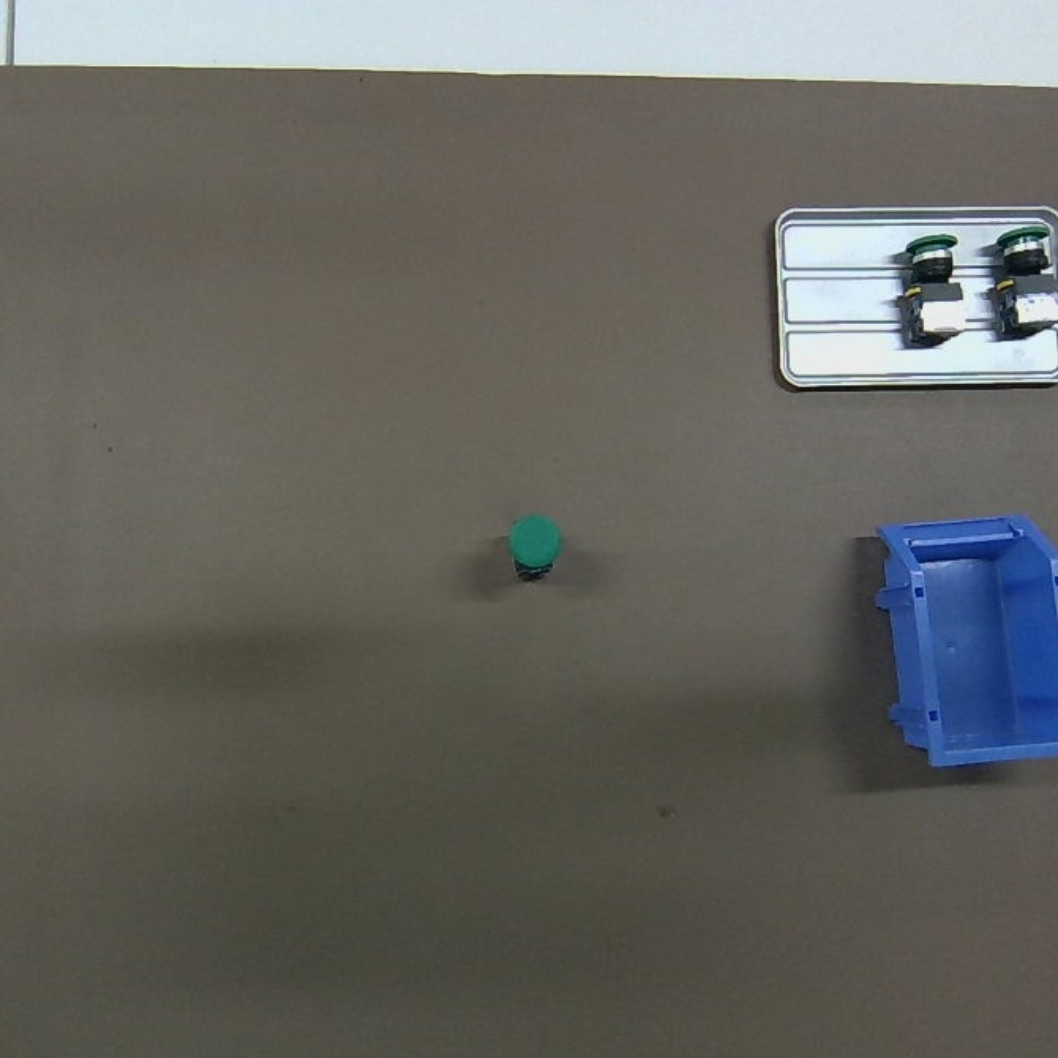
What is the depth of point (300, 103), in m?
0.882
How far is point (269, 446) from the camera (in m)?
0.861
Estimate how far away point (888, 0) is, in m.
0.896
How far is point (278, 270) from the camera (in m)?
0.879
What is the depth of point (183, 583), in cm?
85.1
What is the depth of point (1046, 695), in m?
0.790
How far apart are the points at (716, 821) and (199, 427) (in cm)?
51.4
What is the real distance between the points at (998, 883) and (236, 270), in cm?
77.3
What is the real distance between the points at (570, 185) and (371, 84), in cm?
18.2
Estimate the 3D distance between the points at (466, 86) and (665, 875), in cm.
65.2
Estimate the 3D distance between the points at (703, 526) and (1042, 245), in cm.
35.7
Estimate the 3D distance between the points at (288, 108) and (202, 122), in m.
0.070
